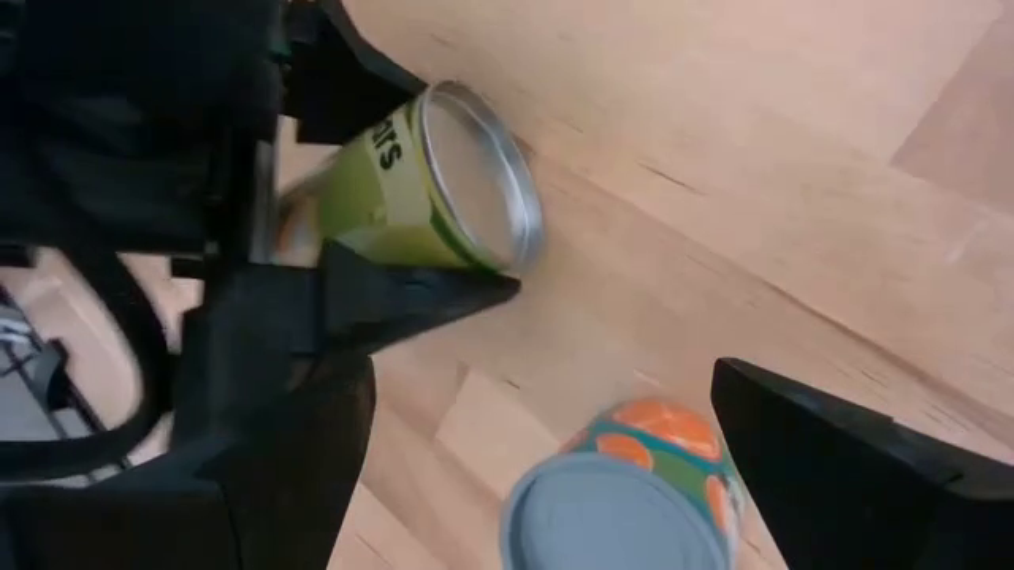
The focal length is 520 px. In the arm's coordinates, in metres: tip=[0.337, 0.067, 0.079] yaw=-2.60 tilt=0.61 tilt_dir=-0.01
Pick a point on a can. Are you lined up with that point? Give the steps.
Can: pixel (420, 195)
Where the gripper would land if lowered straight down: (658, 330)
Offset right in the image ≈ -0.052 m
Offset up in the image ≈ 0.044 m
Image right, in the arm's axes = (cos(yaw), sin(yaw)) = (cos(-2.60), sin(-2.60)) = (-0.857, -0.516)
Image up, in the arm's axes = (-sin(yaw), cos(yaw)) = (0.516, -0.857)
Move = offset right * image right + offset up * image up = -0.052 * (-0.857, -0.516) + 0.044 * (0.516, -0.857) = (0.067, -0.011) m
Goal = tip + move = (0.337, 0.067) + (0.067, -0.011) = (0.404, 0.056) m
Distance to move = sqrt(0.067^2 + (-0.011)^2) = 0.068 m
Lined up (within 0.02 m)? 0.068 >= 0.02, so no
